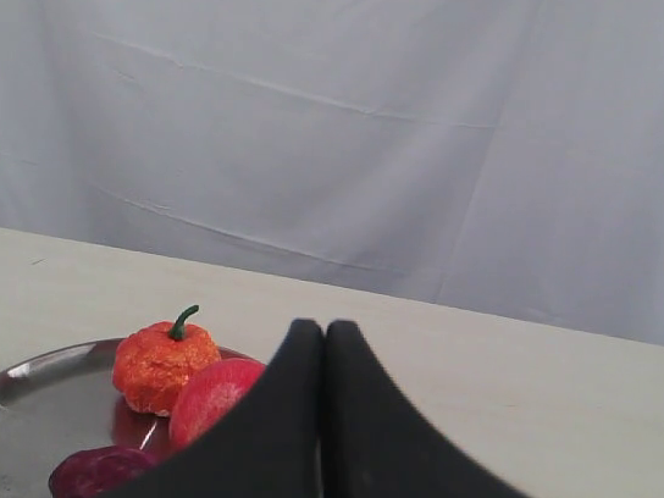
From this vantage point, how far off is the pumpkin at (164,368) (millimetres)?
Looks like 443 mm.
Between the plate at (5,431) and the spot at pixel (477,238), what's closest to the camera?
I'd say the plate at (5,431).
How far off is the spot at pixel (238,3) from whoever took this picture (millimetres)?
Close to 954 mm.
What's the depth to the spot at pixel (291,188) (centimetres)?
Close to 106.2 cm.
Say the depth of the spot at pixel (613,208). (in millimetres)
It's 980 mm away.
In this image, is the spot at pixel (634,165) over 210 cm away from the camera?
No.
